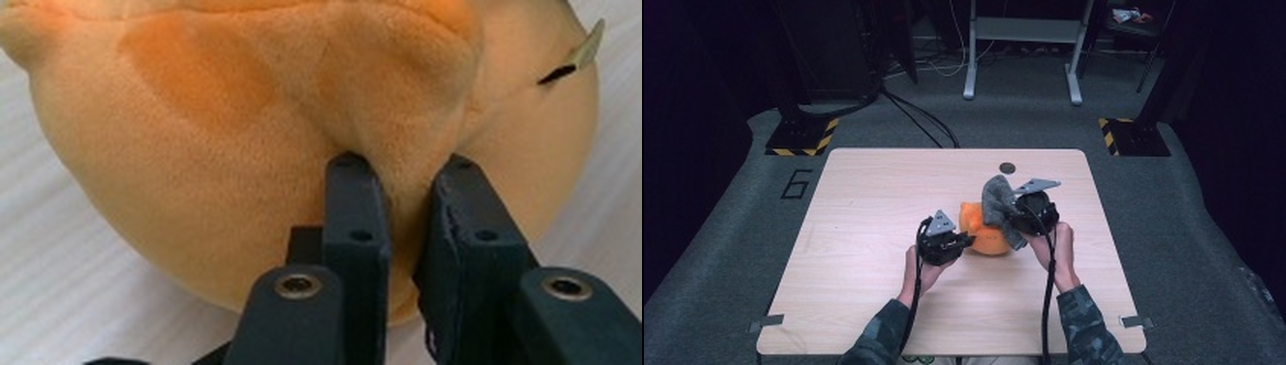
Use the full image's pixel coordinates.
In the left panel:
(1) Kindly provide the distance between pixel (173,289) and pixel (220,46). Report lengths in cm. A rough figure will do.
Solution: 11 centimeters
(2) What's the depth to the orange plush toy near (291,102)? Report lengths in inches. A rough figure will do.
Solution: 4 inches
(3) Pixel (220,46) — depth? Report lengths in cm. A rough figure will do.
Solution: 10 centimeters
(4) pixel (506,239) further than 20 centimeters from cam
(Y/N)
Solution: N
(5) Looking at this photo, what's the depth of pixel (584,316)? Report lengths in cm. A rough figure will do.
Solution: 6 centimeters
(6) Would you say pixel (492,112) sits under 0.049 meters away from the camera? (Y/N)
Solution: N
